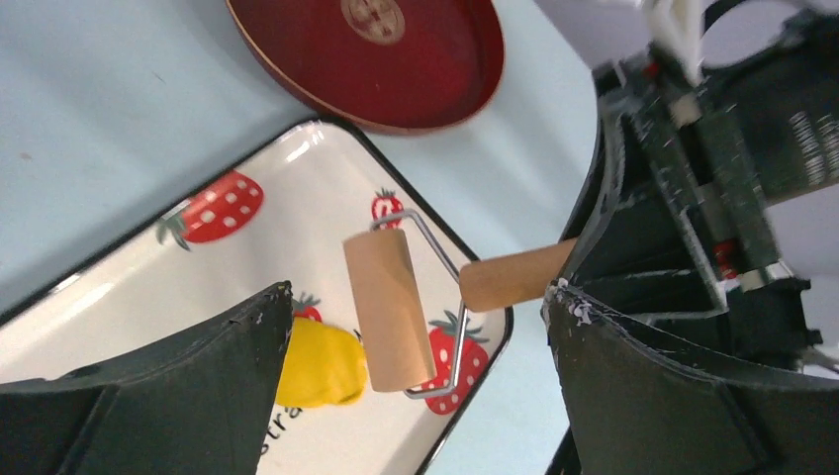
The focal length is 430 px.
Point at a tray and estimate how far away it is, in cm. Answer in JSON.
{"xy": [316, 183], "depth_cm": 36.0}
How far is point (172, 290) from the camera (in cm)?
29.0
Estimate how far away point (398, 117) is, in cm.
41.8
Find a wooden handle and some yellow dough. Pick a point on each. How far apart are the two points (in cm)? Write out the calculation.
Wooden handle: pixel (505, 281), depth ≈ 22.7 cm
Yellow dough: pixel (325, 370), depth ≈ 31.1 cm
Offset across the image ≈ 13.7 cm
Depth offset = 31.1 - 22.7 = 8.4 cm
Straight-line distance = sqrt(offset across the image^2 + depth offset^2) = sqrt(13.7^2 + 8.4^2) = 16.1 cm
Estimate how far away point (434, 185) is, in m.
0.418
